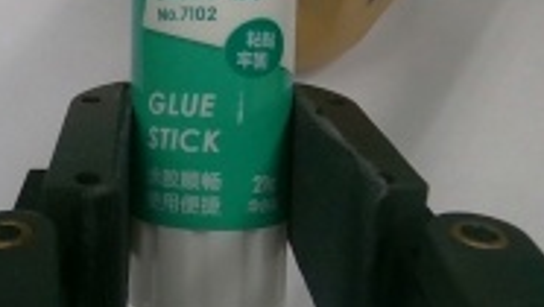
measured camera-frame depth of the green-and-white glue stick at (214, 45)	8.0 cm
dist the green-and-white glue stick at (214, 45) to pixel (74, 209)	2.8 cm
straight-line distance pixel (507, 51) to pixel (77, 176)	19.1 cm
